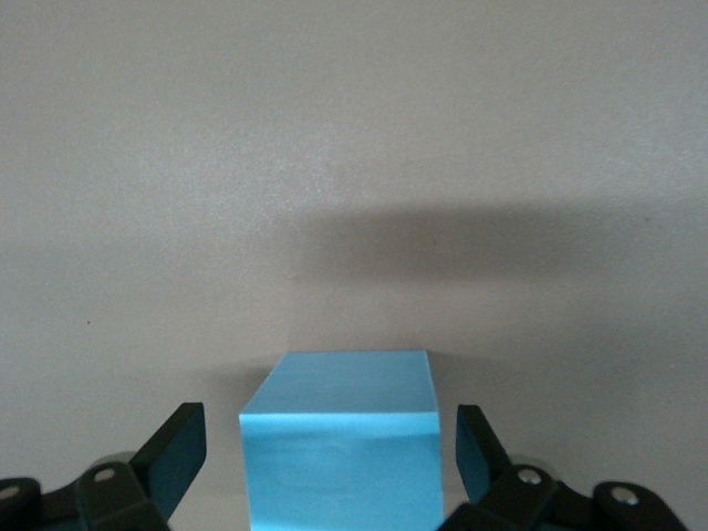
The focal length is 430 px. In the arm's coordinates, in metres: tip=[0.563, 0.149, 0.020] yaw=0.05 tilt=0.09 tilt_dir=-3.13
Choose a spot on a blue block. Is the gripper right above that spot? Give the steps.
Blue block: at (340, 426)
Where the gripper would land: (330, 432)
Offset right in the picture ≈ 0.009 m
Offset up in the picture ≈ 0.022 m
Picture right, in the arm's axes = (cos(yaw), sin(yaw)) = (cos(0.05), sin(0.05)) = (0.999, 0.050)
Picture up, in the arm's axes = (-sin(yaw), cos(yaw)) = (-0.050, 0.999)
Move = offset right × picture right + offset up × picture up = 0.009 × (0.999, 0.050) + 0.022 × (-0.050, 0.999) = (0.008, 0.022) m
New position = tip + move = (0.563, 0.149) + (0.008, 0.022) = (0.571, 0.171) m
Length of the move = √(0.008² + 0.022²) = 0.023 m
Lined up (within 0.02 m)? 0.023 ≥ 0.02, so no
